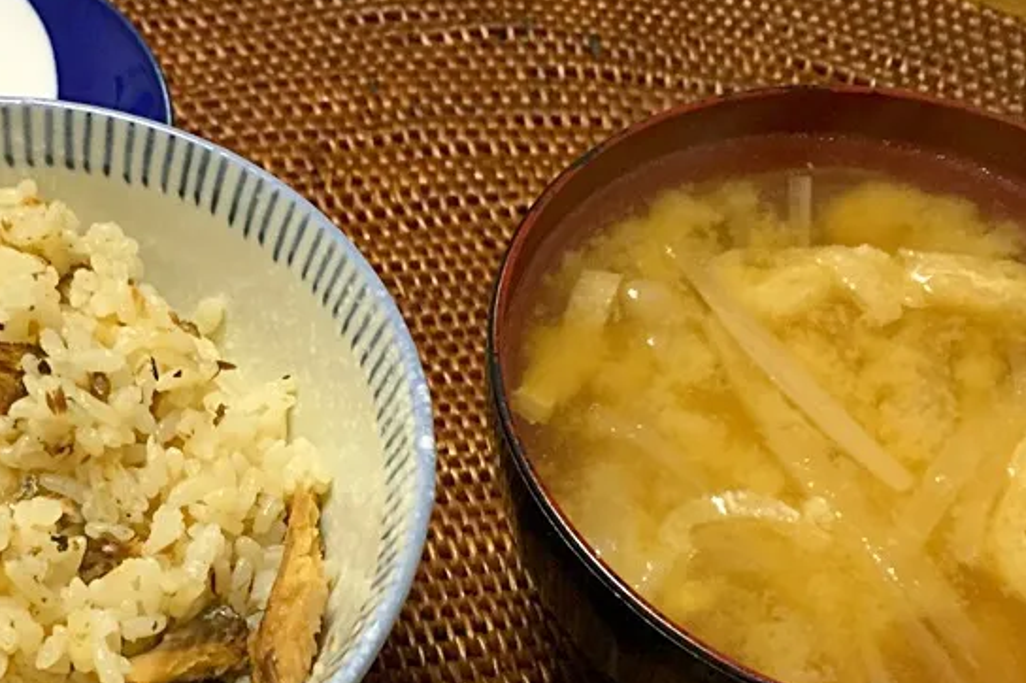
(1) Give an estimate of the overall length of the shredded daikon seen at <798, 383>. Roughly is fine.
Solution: 4 centimetres
